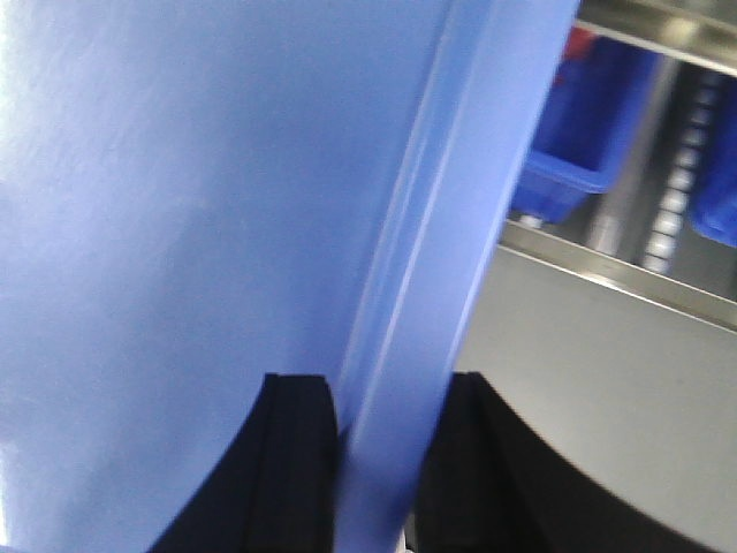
For the spot at pixel <278, 442> and the spot at pixel <101, 28>, whose distance to the camera is larger?
=> the spot at pixel <101, 28>
If I'm looking through this camera, how far away is the spot at pixel <265, 123>? I need it in m. Roughly is fine.
=> 0.14 m
What's the depth of the spot at pixel <83, 343> in this frame? I need it in m. Roughly is fine.
=> 0.16 m
Give an estimate of the distance between the spot at pixel <101, 28> and the spot at pixel <278, 442>. I need it in m. Roughly is fine.
=> 0.13 m
What is the depth value of the spot at pixel <168, 260>? I need it in m. Roughly is fine.
=> 0.15 m
Now determine: the spot at pixel <226, 186> or the spot at pixel <40, 235>, which is farther from the camera?
=> the spot at pixel <40, 235>
